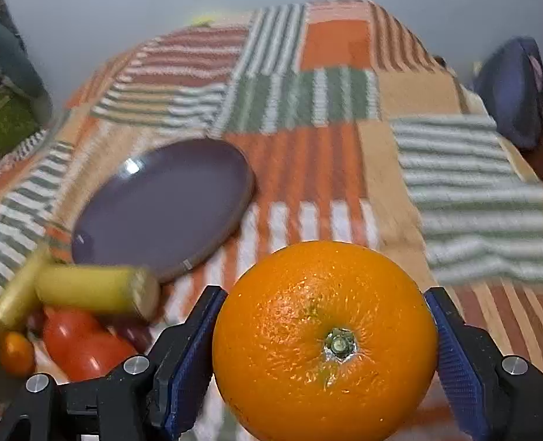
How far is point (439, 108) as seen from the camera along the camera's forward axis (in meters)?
0.433

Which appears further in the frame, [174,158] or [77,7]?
[77,7]

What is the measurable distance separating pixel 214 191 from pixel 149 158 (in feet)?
0.369

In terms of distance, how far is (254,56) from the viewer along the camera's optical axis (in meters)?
0.554

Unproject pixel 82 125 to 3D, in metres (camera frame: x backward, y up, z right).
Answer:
(-0.518, 0.148, -0.313)

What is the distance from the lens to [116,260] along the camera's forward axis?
306mm

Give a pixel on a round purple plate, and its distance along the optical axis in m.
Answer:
(164, 207), 0.343 m

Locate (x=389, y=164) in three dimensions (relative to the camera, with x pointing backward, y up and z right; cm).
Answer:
(-31.7, 5.2, 10.8)

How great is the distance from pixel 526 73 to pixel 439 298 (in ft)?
4.490

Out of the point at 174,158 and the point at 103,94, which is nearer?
the point at 174,158

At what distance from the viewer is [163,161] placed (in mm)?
383

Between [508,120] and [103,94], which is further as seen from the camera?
[508,120]

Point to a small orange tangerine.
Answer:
(16, 353)

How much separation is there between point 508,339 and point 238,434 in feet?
0.533

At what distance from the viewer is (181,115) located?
1.623 feet

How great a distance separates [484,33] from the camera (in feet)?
3.768

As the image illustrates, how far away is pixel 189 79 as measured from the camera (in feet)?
1.772

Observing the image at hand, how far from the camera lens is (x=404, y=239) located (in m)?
0.248

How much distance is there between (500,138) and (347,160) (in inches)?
7.61
